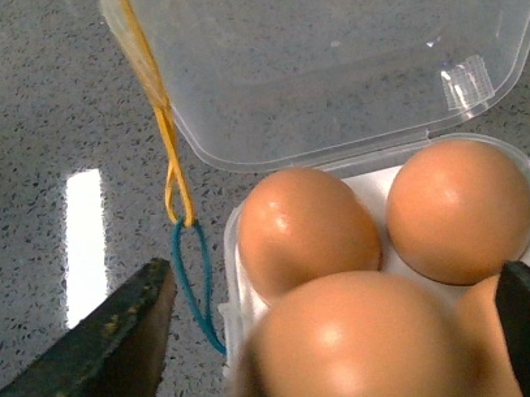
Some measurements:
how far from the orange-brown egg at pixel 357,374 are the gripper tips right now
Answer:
Approximately 0.8 inches.
